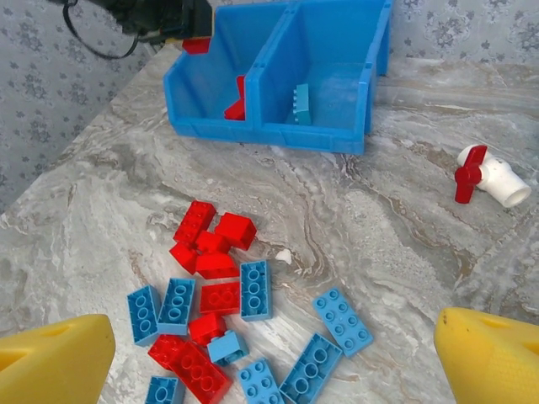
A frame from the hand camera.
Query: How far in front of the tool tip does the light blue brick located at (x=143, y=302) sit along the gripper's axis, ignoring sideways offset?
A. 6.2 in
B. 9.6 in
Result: B
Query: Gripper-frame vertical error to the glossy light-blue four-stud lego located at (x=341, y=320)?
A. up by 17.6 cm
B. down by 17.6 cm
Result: B
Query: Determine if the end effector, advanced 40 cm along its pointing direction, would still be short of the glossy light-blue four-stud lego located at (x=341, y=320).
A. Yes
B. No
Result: B
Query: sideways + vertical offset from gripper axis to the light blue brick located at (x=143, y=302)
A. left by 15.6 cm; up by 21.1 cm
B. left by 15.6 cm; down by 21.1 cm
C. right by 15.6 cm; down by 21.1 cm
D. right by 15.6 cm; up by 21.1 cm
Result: B
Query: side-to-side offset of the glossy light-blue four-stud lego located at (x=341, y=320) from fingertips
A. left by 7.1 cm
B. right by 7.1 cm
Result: B
